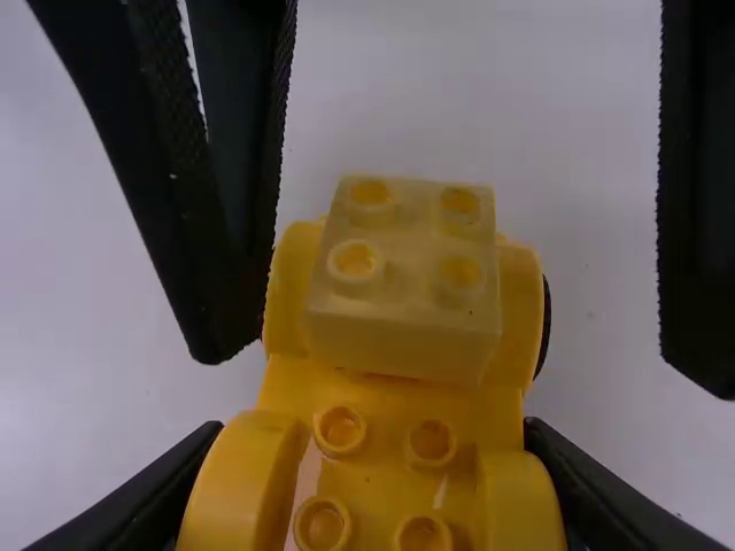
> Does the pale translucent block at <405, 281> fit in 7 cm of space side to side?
yes
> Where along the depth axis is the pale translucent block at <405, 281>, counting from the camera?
78 mm
